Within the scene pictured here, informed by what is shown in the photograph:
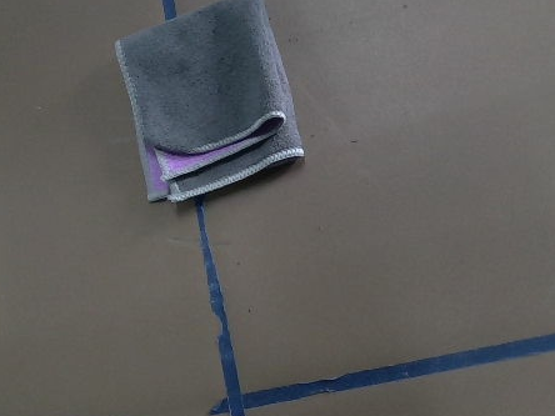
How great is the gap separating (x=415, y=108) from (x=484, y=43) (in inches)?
2.52

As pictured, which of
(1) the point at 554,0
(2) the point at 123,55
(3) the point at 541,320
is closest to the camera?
(3) the point at 541,320

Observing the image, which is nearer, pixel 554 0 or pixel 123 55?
pixel 554 0

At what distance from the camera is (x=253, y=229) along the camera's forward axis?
1.336 feet

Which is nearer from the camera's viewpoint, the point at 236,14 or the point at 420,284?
the point at 420,284

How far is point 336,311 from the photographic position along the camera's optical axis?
1.264ft

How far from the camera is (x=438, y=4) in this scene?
40.5 cm

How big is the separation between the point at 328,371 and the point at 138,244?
0.164 meters

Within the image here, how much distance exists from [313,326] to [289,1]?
23.8cm

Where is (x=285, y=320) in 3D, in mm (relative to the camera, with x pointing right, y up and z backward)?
(5, -76, -392)

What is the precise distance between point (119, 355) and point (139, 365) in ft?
0.056

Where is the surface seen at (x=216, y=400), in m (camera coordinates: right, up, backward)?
(-0.041, -0.130, -0.393)

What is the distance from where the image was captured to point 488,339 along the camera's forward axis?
14.27 inches

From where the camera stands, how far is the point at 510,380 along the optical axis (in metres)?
0.356

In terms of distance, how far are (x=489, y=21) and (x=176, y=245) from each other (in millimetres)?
269

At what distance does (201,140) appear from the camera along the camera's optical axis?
1.353 ft

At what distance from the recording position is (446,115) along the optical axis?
39.1cm

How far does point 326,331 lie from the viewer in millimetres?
384

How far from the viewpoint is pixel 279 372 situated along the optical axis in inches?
15.22

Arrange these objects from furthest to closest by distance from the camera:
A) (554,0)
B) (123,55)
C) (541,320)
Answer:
(123,55) → (554,0) → (541,320)

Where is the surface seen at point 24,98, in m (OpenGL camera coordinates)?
(-0.207, 0.090, -0.468)

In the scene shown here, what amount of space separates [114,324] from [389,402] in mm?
198

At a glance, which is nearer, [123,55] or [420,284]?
[420,284]
